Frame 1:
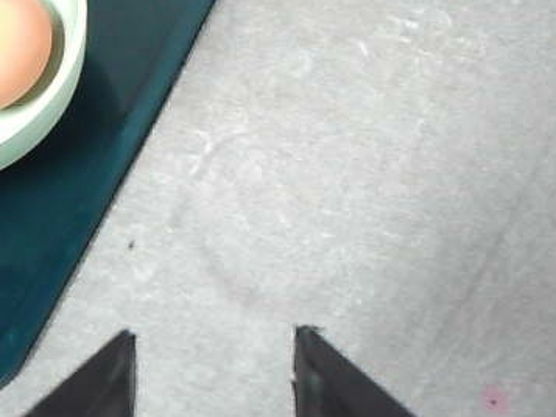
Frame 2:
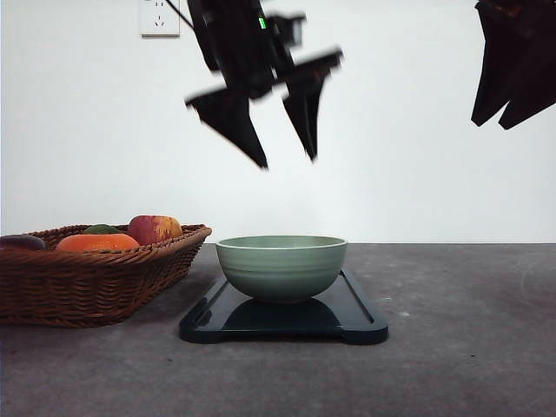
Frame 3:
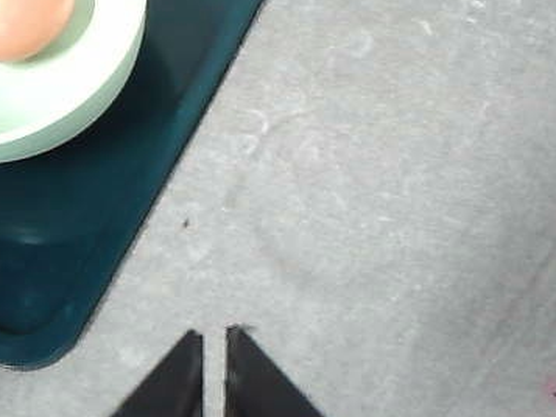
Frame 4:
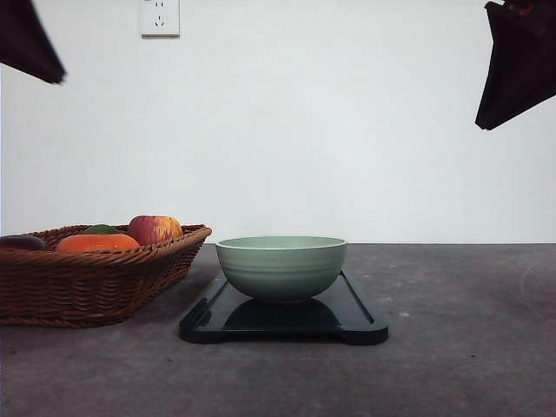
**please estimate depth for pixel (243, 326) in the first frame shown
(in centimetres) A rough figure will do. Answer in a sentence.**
Pixel (243, 326) in the first frame shown appears at a camera distance of 29 cm.

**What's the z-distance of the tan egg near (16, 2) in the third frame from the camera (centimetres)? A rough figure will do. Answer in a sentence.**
The distance from the camera to the tan egg near (16, 2) in the third frame is 29 cm.

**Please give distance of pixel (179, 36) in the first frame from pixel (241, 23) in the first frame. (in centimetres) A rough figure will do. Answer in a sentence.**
Pixel (179, 36) in the first frame and pixel (241, 23) in the first frame sit about 3 cm from each other.

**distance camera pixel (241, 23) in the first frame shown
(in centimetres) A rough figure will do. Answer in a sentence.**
Pixel (241, 23) in the first frame shown sits 34 cm from the camera.

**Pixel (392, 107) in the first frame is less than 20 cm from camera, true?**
nope

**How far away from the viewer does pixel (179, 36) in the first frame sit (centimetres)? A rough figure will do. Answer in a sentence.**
Pixel (179, 36) in the first frame lies at roughly 33 cm from the camera.

